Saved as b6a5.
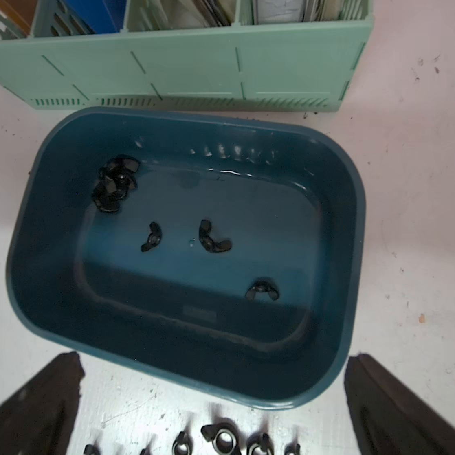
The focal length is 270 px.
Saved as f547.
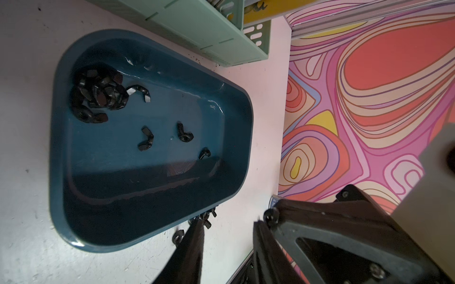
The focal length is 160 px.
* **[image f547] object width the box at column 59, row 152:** 16 cm
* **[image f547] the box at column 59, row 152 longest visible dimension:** 24 cm
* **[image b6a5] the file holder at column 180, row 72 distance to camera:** 23 cm
